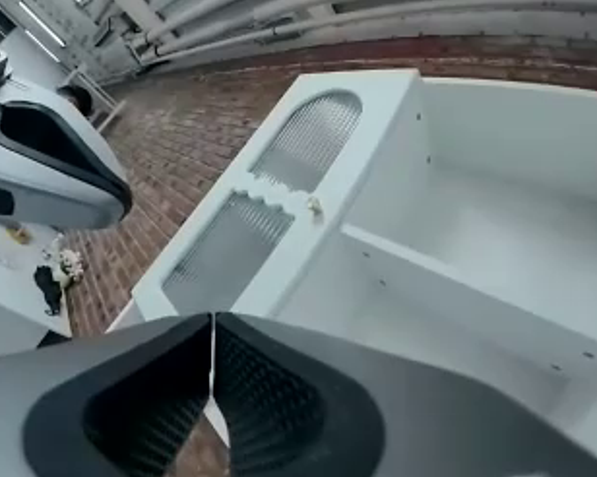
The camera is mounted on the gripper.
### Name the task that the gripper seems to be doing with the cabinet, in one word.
Opening

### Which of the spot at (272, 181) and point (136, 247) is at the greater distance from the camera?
point (136, 247)

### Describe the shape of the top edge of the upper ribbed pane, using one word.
Arched

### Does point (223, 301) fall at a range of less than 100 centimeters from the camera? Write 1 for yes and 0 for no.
1

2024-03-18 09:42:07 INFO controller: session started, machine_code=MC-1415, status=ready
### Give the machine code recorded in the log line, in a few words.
MC-1415

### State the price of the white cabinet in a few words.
Can't tell from the photo

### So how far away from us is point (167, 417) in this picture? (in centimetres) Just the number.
8.1

